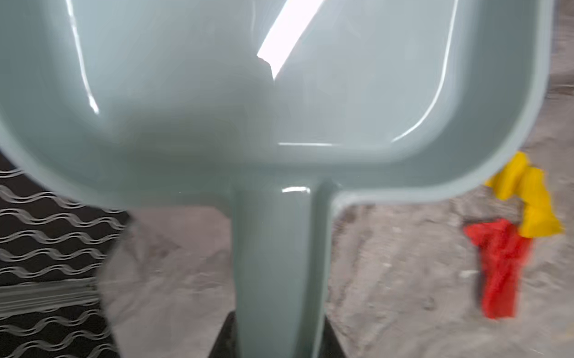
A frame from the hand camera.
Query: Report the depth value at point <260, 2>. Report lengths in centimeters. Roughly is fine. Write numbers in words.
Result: Seven centimetres
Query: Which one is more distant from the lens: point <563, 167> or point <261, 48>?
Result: Point <563, 167>
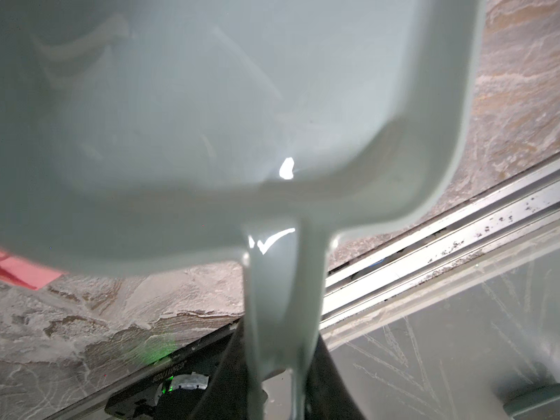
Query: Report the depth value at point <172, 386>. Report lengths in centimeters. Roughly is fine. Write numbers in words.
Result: Twenty-four centimetres
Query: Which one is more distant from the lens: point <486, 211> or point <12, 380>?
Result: Point <12, 380>
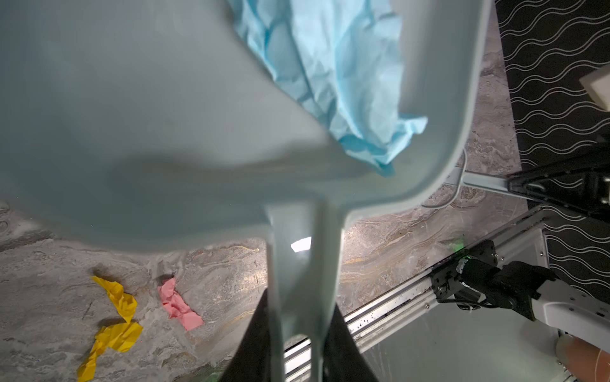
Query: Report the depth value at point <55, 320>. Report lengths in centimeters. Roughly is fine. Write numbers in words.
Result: Thirty-two centimetres
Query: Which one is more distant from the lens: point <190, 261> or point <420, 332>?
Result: Point <420, 332>
